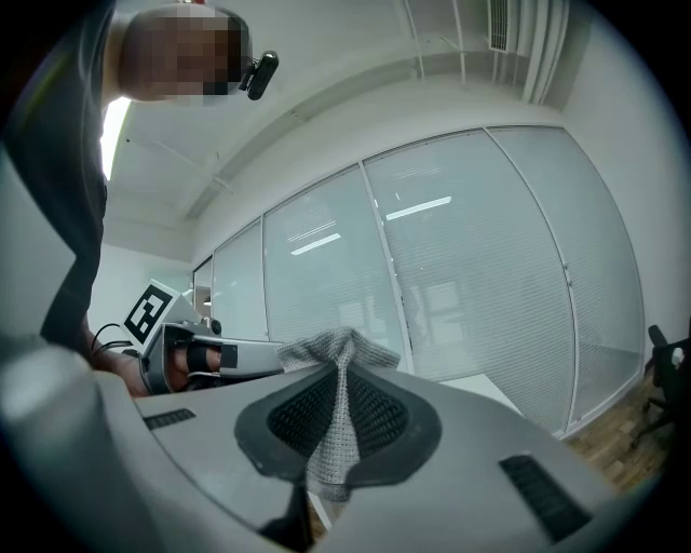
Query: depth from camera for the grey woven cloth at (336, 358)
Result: 106 millimeters.
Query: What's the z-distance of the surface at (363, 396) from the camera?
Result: 83 millimeters.
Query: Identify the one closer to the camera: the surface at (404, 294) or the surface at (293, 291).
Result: The surface at (404, 294).
